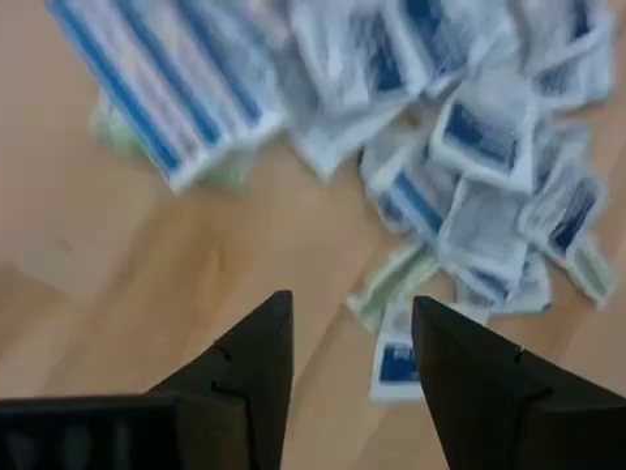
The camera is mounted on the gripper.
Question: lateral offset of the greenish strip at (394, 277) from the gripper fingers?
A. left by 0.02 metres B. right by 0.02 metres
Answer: B

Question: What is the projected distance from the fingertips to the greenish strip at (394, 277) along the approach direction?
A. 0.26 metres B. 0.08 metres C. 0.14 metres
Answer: B

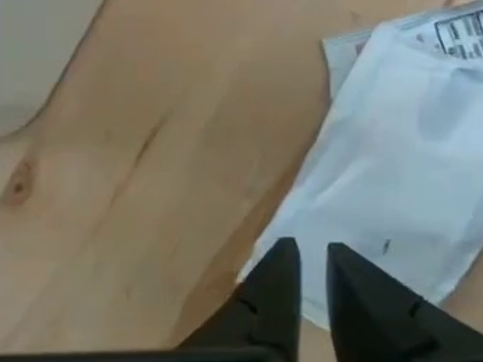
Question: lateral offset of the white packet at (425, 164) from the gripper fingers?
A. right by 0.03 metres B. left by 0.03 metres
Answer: A

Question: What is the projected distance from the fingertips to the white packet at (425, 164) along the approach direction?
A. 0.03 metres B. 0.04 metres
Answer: A

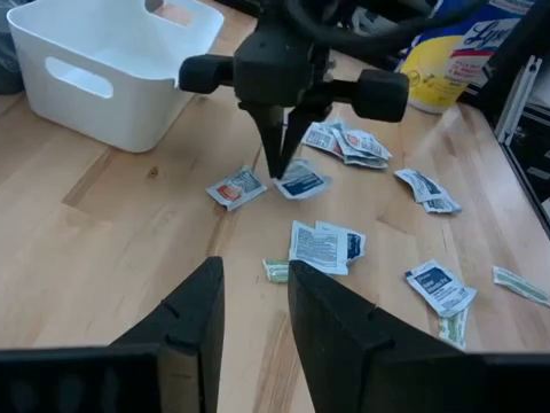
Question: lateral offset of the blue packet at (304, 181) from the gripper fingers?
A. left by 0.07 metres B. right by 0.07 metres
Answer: B

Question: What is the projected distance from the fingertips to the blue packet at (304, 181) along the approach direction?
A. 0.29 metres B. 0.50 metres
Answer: A

